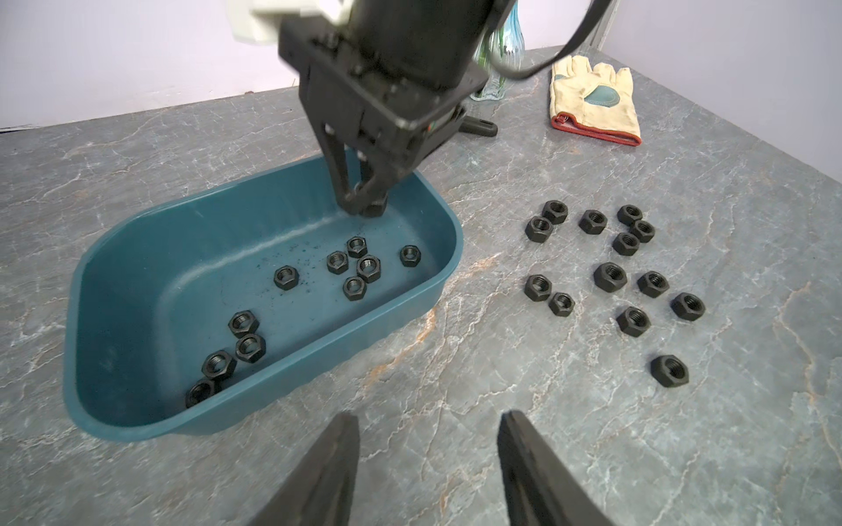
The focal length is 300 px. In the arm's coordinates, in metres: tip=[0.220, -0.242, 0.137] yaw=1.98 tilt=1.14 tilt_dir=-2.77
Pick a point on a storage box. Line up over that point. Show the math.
Storage box: pixel (137, 274)
Spot straight below the gripper: (411, 469)
Offset right in the image: about -0.216 m
Offset up in the image: about 0.115 m
Image right, in the arm's axes = (cos(yaw), sin(yaw)) = (cos(1.98), sin(1.98)) = (-0.398, 0.917)
Image up, in the arm's axes = (-sin(yaw), cos(yaw)) = (-0.917, -0.398)
Move = offset right * image right + offset up * image up = -0.216 * (-0.398, 0.917) + 0.115 * (-0.917, -0.398) = (-0.019, -0.244) m
Goal = tip + move = (0.220, -0.242) + (-0.019, -0.244) = (0.201, -0.486) m
Distance to move = sqrt((-0.019)^2 + (-0.244)^2) = 0.245 m
Lined up before the move (within 0.02 m)? 0.245 >= 0.02, so no
